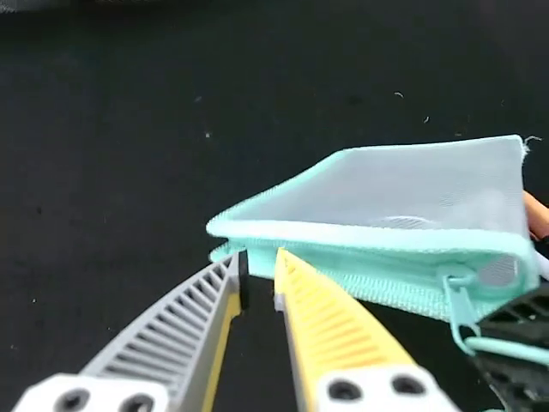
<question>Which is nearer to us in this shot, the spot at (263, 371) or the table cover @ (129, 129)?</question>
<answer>spot at (263, 371)</answer>
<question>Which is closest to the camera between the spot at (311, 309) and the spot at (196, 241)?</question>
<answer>spot at (311, 309)</answer>
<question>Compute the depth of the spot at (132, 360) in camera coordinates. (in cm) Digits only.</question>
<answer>9</answer>
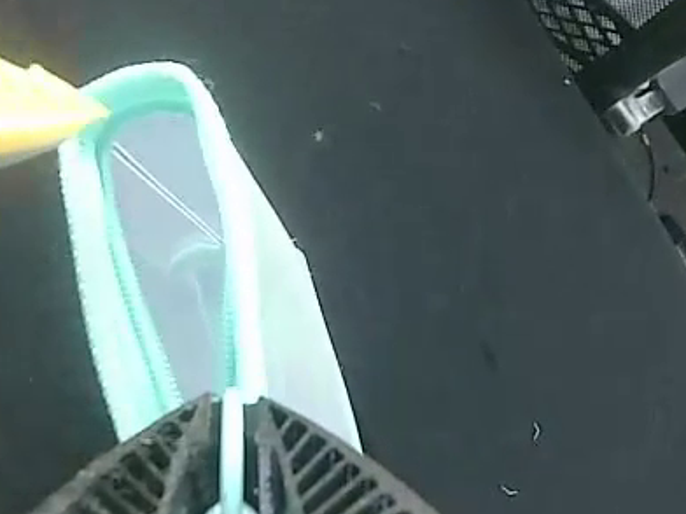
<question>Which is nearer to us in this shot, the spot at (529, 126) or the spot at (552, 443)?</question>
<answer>spot at (552, 443)</answer>
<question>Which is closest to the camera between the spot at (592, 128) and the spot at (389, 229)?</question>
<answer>spot at (389, 229)</answer>
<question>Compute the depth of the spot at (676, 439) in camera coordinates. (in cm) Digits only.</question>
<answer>41</answer>
